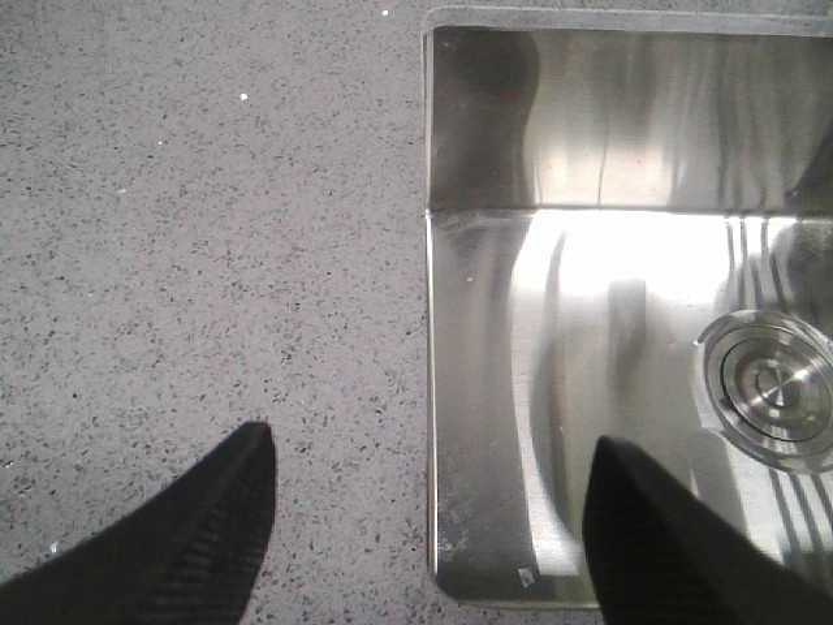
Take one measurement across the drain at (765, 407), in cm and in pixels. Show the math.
Physical size ~ 12.4 cm
Edge pixels: (765, 311), (765, 460)
Size in the image = 460 - 311 = 149 px
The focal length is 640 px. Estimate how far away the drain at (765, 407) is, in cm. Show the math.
Distance from the camera = focal length * physical size / size in the image = 640 * 12.4 / 149 = 53.3 cm
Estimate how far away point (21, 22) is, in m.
0.371
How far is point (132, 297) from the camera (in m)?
0.291
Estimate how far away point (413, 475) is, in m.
0.259
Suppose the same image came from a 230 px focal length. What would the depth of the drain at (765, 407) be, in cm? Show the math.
Distance from the camera = focal length * physical size / size in the image = 230 * 12.4 / 149 = 19.1 cm
